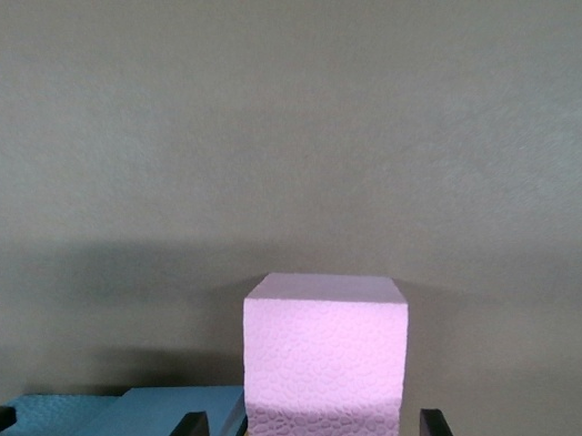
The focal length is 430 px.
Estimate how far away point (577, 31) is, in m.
0.202
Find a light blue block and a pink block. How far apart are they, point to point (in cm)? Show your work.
Light blue block: pixel (126, 435), depth ≈ 17.4 cm
Pink block: pixel (323, 335), depth ≈ 15.4 cm
Offset in the image plane ≈ 9.3 cm
Depth offset = 17.4 - 15.4 = 2.0 cm
Distance = √(offset in the image plane² + depth offset²) = √(9.3² + 2.0²) = 9.5 cm
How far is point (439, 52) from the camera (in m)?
0.203
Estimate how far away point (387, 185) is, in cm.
21.1
